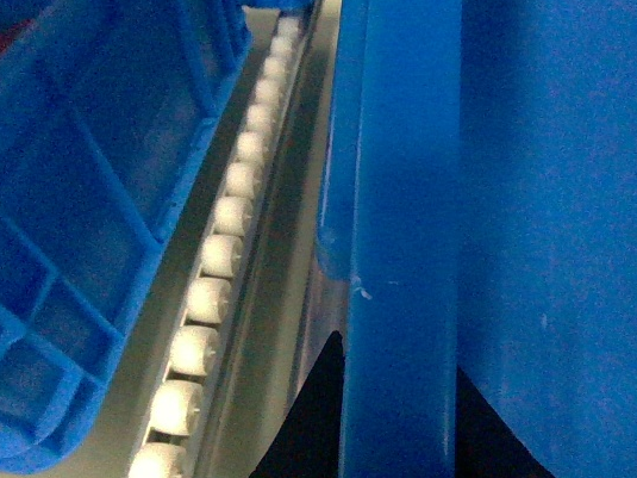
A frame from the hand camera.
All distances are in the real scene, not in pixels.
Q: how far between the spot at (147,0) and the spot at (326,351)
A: Around 28.0cm.
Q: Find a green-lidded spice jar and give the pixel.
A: I'd need a view that shows the green-lidded spice jar, and this one doesn't.
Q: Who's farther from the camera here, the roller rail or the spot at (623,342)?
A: The roller rail is deeper.
